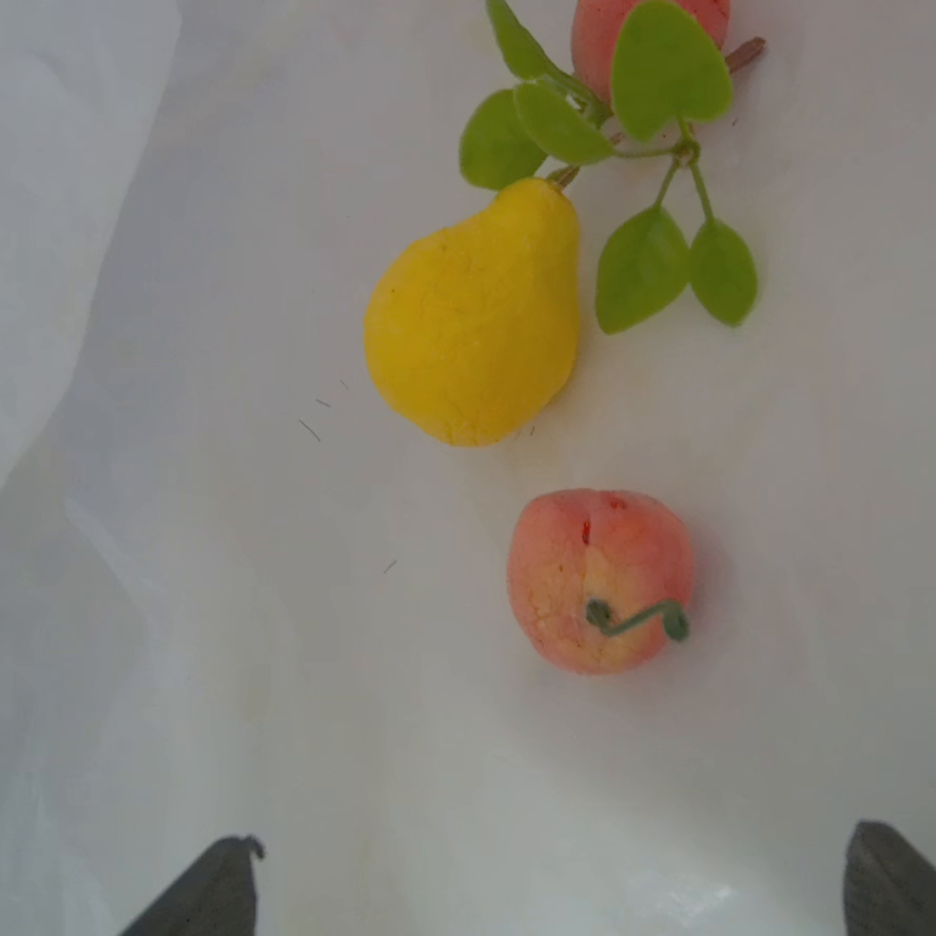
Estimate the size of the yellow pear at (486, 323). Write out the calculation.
Actual size ~ 6.1 cm
Endpoints: (378, 388), (577, 269)
Size in the image = sqrt((577 - 378)**2 + (388 - 269)**2) = 232 px
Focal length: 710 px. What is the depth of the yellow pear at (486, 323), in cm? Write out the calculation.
Distance = focal length * actual size / size in the image = 710 * 6.1 / 232 = 18.7 cm
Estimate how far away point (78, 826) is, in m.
0.292
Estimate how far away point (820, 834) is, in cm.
13.2
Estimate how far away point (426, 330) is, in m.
0.183
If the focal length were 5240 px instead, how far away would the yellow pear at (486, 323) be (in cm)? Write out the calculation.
Distance = focal length * actual size / size in the image = 5240 * 6.1 / 232 = 137.8 cm
